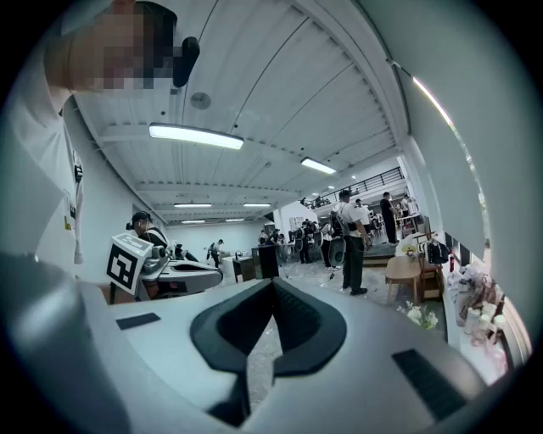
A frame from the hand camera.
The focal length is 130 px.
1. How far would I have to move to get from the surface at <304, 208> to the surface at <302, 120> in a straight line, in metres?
Approximately 4.158 metres.
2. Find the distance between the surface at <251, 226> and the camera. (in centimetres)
Maybe 560.0 centimetres.
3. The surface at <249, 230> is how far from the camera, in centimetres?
Its depth is about 556.5 centimetres.
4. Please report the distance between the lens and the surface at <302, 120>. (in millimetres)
1719 millimetres from the camera.
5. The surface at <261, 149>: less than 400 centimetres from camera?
yes
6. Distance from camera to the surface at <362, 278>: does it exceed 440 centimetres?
no
